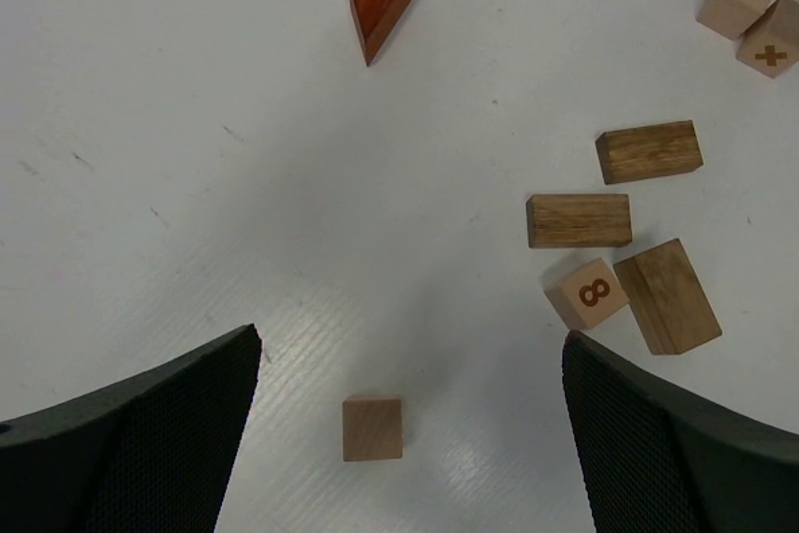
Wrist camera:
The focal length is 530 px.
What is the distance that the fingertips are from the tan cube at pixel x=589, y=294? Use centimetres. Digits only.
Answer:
16.9
